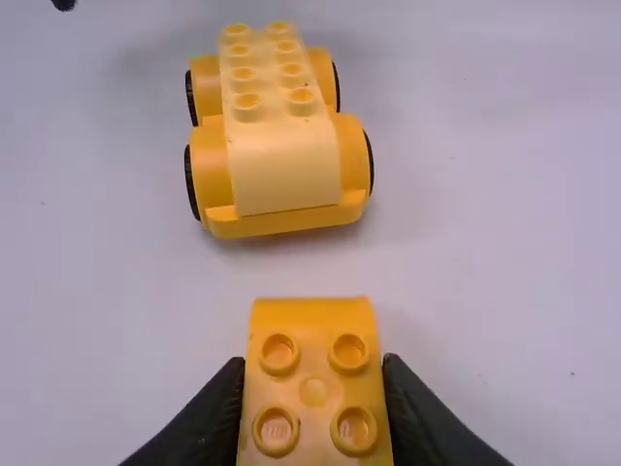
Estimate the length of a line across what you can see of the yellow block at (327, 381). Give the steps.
True size ≈ 3.1 cm
Edge pixels: (245, 381), (381, 381)
Size in pixels = 381 - 245 = 136 px
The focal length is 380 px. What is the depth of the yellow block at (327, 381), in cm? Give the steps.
Depth = focal length * true size / size in pixels = 380 * 3.1 / 136 = 8.7 cm
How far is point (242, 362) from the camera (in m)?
0.09
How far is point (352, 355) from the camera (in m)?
0.09
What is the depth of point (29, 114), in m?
0.18
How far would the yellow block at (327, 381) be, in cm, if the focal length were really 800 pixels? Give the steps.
Depth = focal length * true size / size in pixels = 800 * 3.1 / 136 = 18.2 cm
